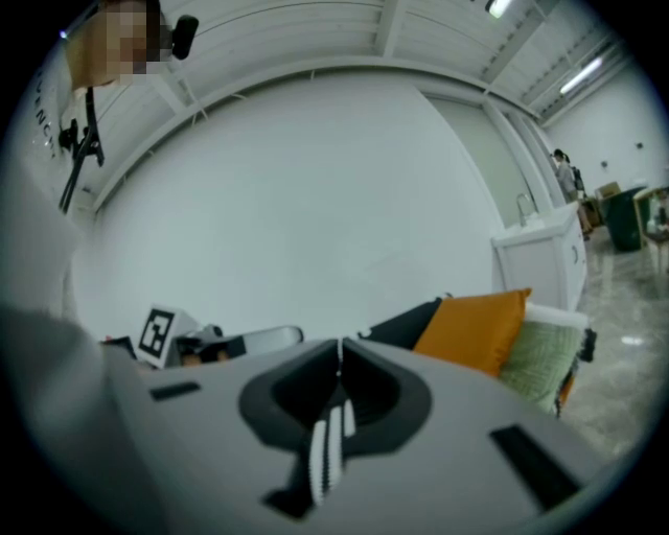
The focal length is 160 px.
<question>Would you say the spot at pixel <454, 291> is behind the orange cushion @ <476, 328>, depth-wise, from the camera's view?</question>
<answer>yes</answer>
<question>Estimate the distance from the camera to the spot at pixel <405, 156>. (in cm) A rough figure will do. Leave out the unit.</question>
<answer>86</answer>
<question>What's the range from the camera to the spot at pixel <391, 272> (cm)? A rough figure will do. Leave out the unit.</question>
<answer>80</answer>
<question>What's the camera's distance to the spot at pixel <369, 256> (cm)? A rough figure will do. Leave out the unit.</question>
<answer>80</answer>
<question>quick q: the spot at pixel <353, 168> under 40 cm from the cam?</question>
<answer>no</answer>
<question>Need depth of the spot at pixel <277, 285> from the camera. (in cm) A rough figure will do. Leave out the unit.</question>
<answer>77</answer>
